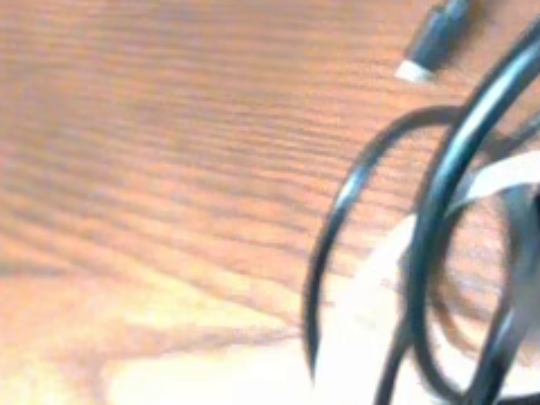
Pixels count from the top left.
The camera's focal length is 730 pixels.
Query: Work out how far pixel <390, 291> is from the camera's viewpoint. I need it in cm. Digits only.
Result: 22.6
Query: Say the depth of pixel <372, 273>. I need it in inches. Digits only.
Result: 9.1
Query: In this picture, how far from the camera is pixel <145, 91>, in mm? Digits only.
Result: 303
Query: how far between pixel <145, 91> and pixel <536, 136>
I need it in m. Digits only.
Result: 0.159
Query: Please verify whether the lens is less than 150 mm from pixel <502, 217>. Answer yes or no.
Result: No
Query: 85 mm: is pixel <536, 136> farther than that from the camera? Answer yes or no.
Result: Yes
